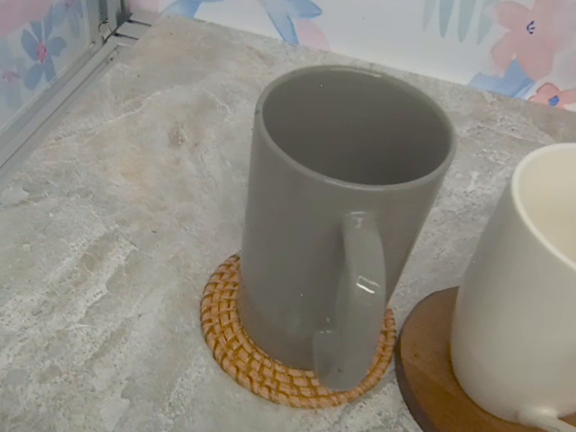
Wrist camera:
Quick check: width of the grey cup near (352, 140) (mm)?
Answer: 68 millimetres
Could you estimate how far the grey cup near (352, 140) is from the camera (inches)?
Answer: 10 inches
